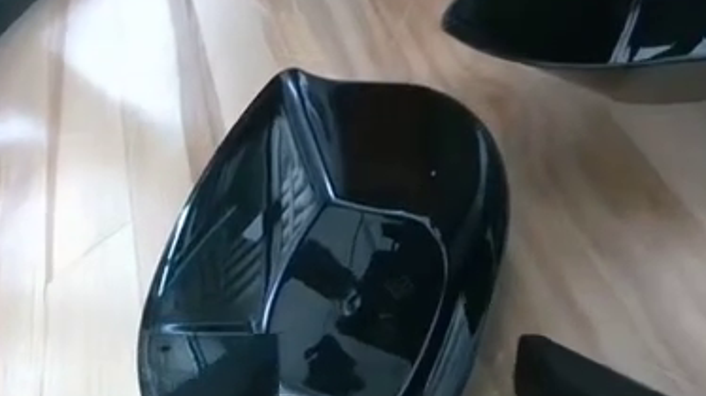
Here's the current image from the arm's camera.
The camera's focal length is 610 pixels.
Is point 197,306 further away from the camera than point 29,319?
a) No b) Yes
Answer: a
Point 17,31 from point 514,278, distance?
a) 68.2 cm b) 32.8 cm
Answer: b
Give me the depth of point 17,31.
a) 34.0 cm b) 68.3 cm
Answer: a
Need the farther of point 514,278 and point 44,247 from the camera.
a) point 44,247 b) point 514,278
Answer: a
How much distance lies between point 197,306 and point 546,268, point to point?
a) 18.3 cm b) 6.7 cm c) 11.1 cm
Answer: b
How far is point 338,336 from where the picture was taken?
a) 36.1 cm b) 19.1 cm c) 68.4 cm d) 10.1 cm
Answer: d
distance camera point 546,268
a) 32.0 cm b) 19.2 cm c) 6.9 cm d) 11.5 cm
Answer: d
Between point 44,247 and point 338,336, how far is it?
a) 36.6 cm b) 173.0 cm c) 16.9 cm d) 79.6 cm
Answer: c
